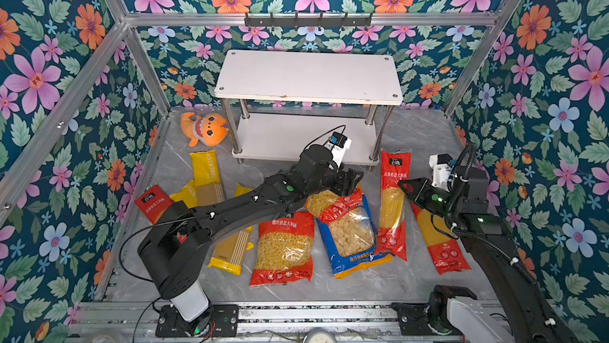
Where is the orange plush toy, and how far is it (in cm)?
(211, 129), 105.8 cm
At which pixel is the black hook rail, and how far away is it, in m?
(269, 22), 0.937 m
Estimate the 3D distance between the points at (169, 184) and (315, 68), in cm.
62.4
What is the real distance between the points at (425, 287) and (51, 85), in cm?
108.0
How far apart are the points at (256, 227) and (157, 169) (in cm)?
43.1
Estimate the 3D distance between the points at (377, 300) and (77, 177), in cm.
86.5
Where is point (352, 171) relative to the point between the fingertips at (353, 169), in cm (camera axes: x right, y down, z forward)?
-2.0, -0.6, -8.8
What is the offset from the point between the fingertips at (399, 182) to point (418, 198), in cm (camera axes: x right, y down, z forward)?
0.8, 2.2, -10.6
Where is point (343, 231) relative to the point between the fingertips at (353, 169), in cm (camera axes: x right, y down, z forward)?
-1.7, 18.6, 5.6
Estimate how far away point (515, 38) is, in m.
0.90
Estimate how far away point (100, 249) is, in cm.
87.4
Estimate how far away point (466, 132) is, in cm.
115.5
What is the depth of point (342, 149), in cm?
72.3
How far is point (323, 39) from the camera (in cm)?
103.3
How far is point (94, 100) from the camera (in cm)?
85.2
